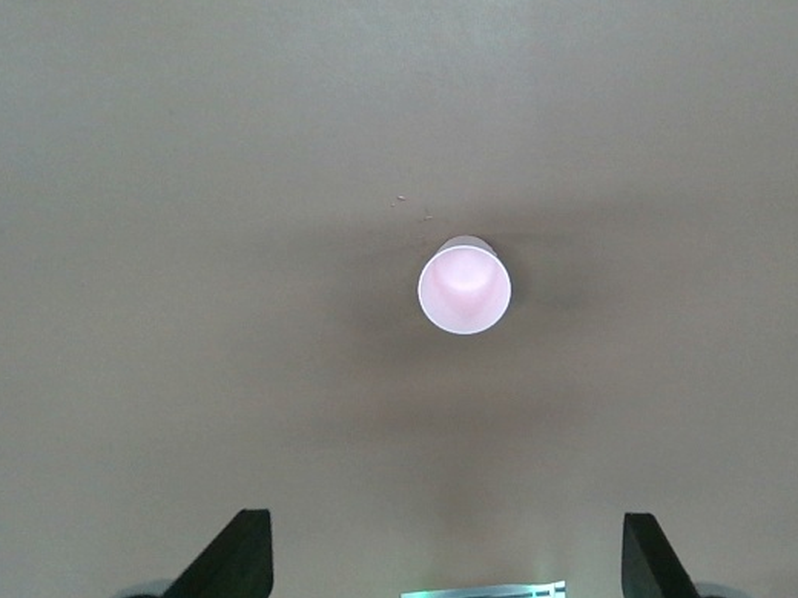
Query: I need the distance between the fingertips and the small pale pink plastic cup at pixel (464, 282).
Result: Around 0.380 m, I'd say.
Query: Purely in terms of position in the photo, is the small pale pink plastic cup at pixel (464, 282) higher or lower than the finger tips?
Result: The small pale pink plastic cup at pixel (464, 282) is higher in the photo.
